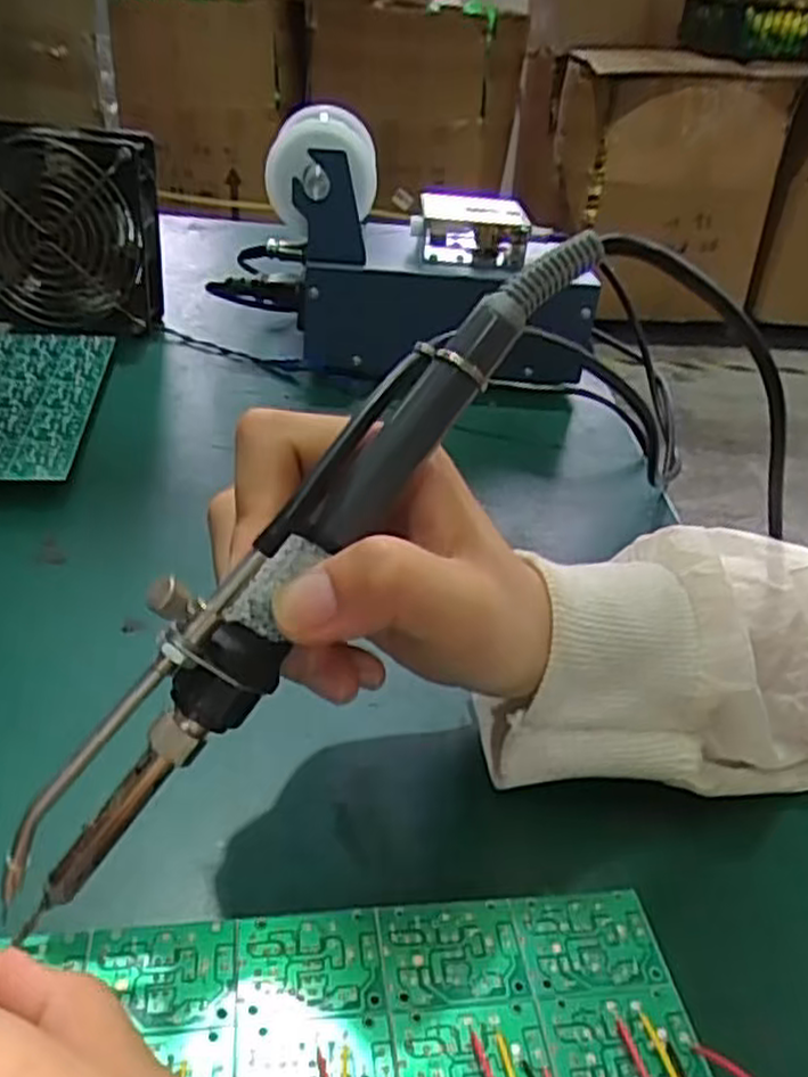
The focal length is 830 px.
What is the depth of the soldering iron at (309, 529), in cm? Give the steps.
Opposite edges: (544, 254), (16, 944)
Physical span across the line of sight ≈ 19.9 cm
Apparent span = √((544 − 16)² + (944 − 254)²) = 869 px
Depth = focal length × physical span ÷ apparent span = 830 × 19.9 ÷ 869 = 19.0 cm
